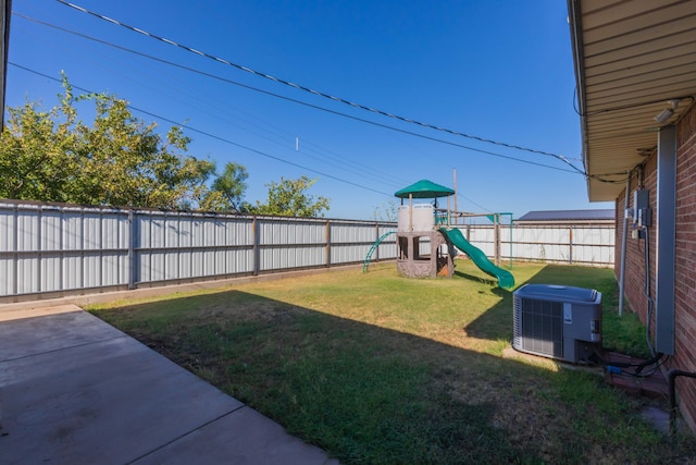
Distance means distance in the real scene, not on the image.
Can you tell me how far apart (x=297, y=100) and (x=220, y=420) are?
742 cm

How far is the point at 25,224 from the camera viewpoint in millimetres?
6203

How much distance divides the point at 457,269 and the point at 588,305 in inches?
423

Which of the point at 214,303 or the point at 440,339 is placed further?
the point at 214,303

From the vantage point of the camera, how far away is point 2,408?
2.58m

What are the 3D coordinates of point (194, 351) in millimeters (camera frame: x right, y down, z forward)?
(-1937, 1492, 3943)

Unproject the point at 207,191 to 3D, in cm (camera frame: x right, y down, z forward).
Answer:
(-698, -205, 1552)

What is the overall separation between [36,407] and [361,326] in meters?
3.70

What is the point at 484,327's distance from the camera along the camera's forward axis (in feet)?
16.2

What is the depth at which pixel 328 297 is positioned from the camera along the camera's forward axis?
24.4ft

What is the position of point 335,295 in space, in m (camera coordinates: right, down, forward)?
(-0.31, 1.55, 7.70)

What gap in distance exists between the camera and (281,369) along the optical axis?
3312mm

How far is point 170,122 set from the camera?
42.7 ft

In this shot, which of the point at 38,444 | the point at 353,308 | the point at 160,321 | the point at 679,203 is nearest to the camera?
the point at 38,444

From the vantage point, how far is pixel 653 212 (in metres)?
3.66

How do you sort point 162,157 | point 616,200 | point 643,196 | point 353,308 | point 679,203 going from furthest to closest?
1. point 162,157
2. point 616,200
3. point 353,308
4. point 643,196
5. point 679,203

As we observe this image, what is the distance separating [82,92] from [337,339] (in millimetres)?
14288

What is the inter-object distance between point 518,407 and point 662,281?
1838mm

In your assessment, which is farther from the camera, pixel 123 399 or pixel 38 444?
pixel 123 399

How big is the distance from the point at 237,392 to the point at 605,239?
56.4 feet

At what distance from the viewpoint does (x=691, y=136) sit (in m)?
2.45

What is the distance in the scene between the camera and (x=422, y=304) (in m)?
6.64

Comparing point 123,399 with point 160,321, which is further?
point 160,321
